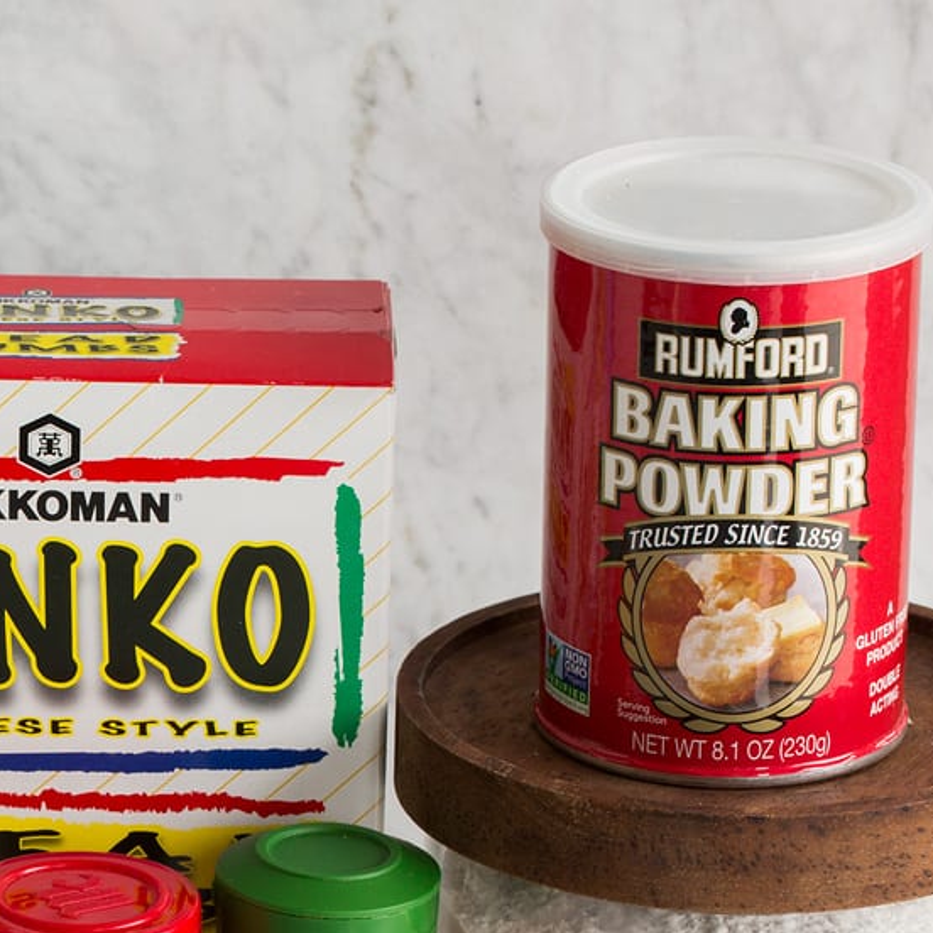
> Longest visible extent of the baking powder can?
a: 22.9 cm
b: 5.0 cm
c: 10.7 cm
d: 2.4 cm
c
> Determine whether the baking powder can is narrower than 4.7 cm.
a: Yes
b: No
b
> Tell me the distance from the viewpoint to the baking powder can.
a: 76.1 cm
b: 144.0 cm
a
